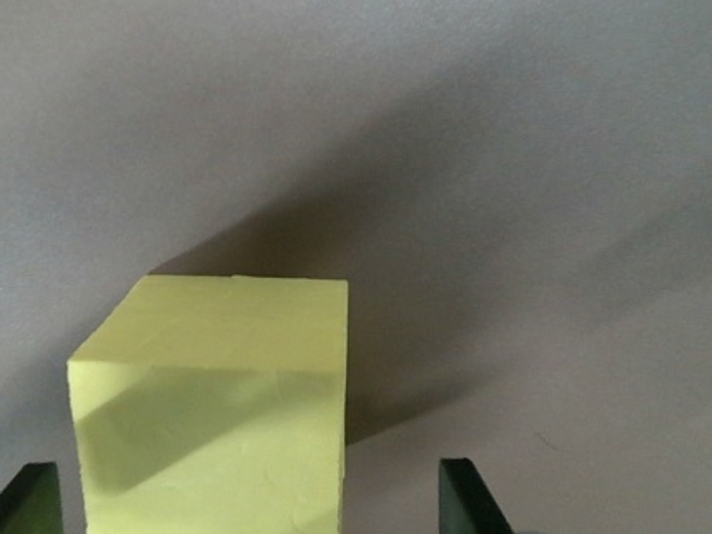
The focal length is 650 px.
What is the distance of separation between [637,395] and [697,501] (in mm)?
45

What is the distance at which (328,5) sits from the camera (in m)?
0.171

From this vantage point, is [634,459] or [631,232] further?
[634,459]

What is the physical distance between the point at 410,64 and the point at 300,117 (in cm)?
3.4

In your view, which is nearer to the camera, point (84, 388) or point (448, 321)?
point (84, 388)

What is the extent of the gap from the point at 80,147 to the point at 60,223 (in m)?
0.025

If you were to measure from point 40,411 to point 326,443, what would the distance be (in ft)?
0.387

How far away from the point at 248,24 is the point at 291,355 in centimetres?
9.1

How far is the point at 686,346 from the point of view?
0.206 meters

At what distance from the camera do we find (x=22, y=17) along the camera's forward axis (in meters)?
0.170

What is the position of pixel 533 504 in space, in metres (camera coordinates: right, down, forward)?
(0.058, 0.079, 0.224)

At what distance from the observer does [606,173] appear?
0.188 meters

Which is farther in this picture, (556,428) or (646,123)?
(556,428)

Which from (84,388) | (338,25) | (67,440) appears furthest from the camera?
(67,440)

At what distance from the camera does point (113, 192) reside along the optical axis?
0.613ft

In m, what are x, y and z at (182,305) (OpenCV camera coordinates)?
(-0.048, 0.011, 0.175)

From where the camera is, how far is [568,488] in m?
0.222

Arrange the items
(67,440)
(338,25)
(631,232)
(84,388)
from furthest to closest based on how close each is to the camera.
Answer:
(67,440) > (631,232) > (338,25) > (84,388)

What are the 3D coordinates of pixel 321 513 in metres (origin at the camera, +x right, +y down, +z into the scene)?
(-0.008, 0.058, 0.155)

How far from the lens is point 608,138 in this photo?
184 mm

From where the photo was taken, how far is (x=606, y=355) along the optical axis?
0.206m

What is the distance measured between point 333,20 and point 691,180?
0.360ft

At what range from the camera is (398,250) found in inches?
7.66
